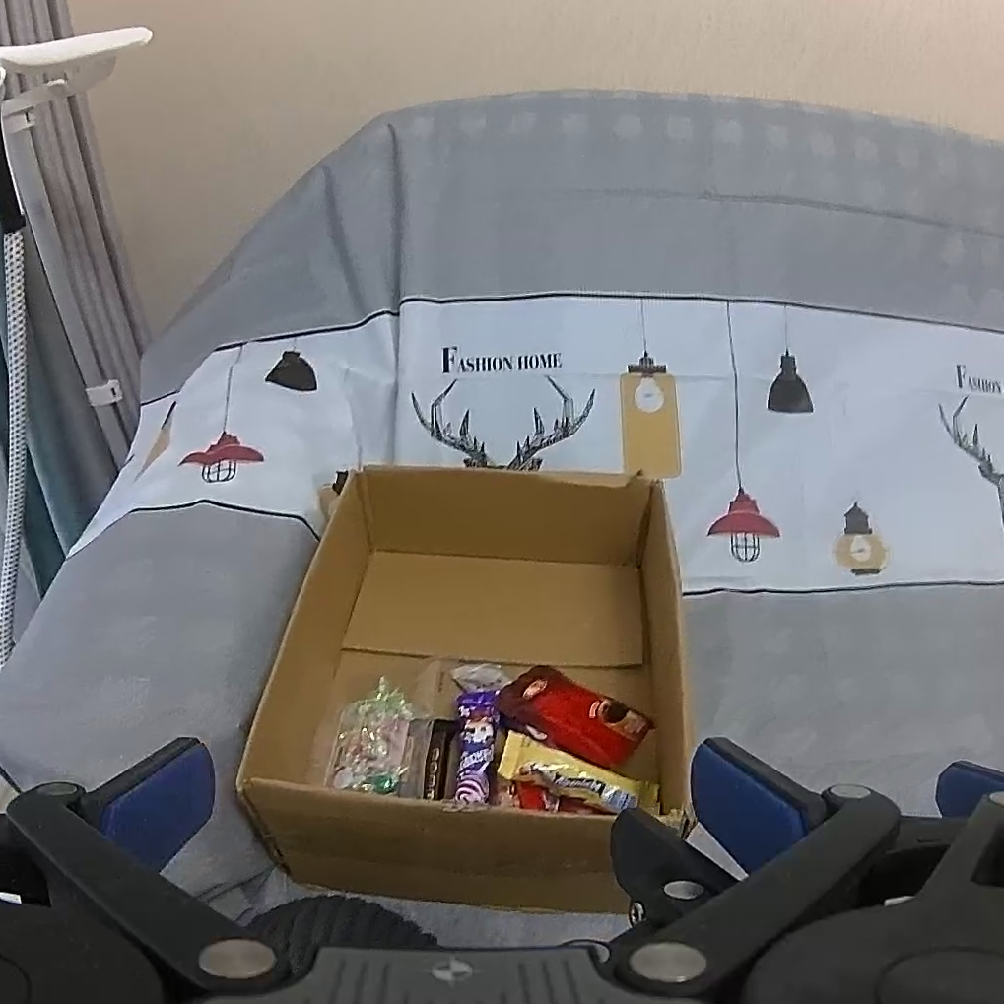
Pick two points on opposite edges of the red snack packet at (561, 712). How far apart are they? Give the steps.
Physical size ≈ 11.5 cm
Opposite edges: (507, 685), (634, 748)
Apparent size = √((634 − 507)² + (748 − 685)²) = 142 px
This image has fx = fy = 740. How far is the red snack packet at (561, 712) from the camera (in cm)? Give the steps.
Distance = focal length × physical size / apparent size = 740 × 11.5 / 142 = 59.9 cm
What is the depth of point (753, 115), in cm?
69.5
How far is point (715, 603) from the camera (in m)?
0.690
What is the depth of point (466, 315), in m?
0.756
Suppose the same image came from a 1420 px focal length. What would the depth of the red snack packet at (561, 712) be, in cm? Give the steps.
Distance = focal length × physical size / apparent size = 1420 × 11.5 / 142 = 115.0 cm
